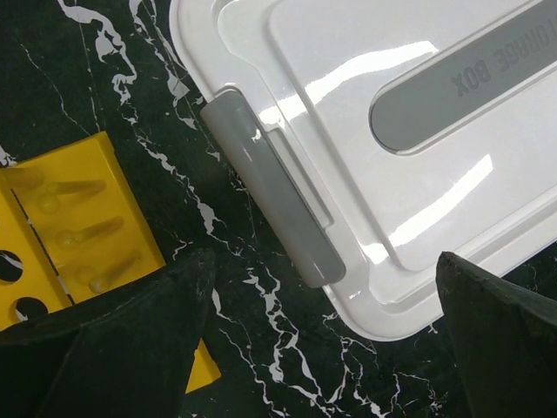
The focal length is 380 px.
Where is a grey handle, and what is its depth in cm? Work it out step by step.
Pixel: (272, 187)
Edge pixels: (217, 97), (331, 282)
Span in the image = √((331 - 217)² + (282 - 97)²) = 217 px
Physical span ≈ 10.5 cm
Distance = focal length · physical span / span in the image = 380 · 10.5 / 217 = 18.4 cm
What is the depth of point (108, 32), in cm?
29.4
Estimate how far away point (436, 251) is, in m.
0.201
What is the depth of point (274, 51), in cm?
17.6
